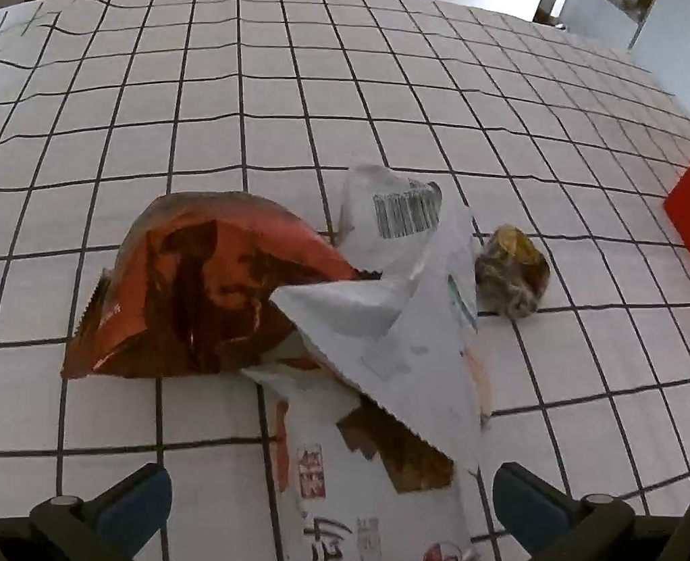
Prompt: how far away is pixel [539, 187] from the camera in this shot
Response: 11.4 inches

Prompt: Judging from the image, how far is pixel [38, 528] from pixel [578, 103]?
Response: 17.5 inches

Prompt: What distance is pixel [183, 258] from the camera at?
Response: 5.7 inches

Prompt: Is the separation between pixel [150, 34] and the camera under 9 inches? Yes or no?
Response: no

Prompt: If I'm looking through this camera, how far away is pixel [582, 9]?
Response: 92.8 inches

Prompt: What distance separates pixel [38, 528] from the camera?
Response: 2.8 inches

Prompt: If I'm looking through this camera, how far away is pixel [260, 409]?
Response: 7.0 inches

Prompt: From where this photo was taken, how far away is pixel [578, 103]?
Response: 14.9 inches

